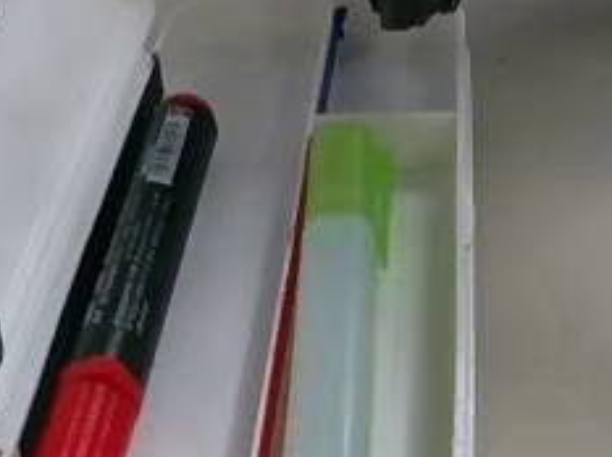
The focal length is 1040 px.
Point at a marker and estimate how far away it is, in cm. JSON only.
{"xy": [98, 392], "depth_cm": 20.4}
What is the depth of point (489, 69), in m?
0.281
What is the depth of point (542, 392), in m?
0.210
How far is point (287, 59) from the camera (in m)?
0.288
